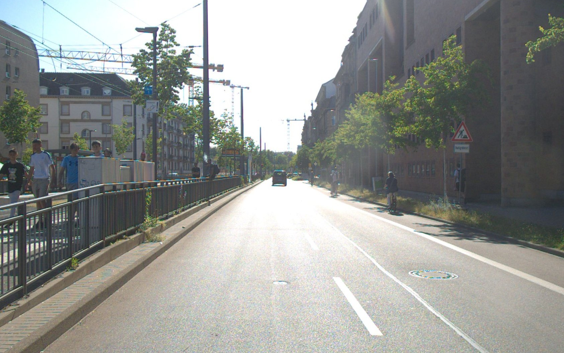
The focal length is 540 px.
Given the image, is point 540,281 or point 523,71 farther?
point 523,71

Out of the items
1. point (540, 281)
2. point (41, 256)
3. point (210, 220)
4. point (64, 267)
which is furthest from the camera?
point (210, 220)

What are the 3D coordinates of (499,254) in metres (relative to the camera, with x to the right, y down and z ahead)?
(4.46, 1.51, 11.18)

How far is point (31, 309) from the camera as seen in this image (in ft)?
18.0

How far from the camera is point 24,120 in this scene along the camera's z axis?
3056 cm

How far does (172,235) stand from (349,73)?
60014mm

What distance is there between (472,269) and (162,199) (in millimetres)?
7446

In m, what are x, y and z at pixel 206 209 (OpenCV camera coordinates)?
(-2.97, 1.22, 21.09)

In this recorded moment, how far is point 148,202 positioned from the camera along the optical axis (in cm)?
1159

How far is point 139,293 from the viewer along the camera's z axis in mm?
6881

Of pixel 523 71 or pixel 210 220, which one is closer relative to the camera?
pixel 210 220

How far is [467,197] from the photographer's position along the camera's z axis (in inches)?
984

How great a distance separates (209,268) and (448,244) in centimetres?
622

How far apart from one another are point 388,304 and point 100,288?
353cm

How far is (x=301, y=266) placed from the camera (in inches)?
360

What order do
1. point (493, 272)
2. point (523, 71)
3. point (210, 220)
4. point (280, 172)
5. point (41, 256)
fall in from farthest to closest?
1. point (280, 172)
2. point (523, 71)
3. point (210, 220)
4. point (493, 272)
5. point (41, 256)

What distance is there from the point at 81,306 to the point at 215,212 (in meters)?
14.9

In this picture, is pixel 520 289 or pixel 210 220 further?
pixel 210 220

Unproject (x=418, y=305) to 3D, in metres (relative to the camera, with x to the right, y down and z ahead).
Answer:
(1.69, 1.52, 6.72)

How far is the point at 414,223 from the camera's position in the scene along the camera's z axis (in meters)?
17.7

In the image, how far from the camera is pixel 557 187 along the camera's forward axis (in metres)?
24.9

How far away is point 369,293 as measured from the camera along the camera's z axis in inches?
282

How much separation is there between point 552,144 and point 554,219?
997 cm
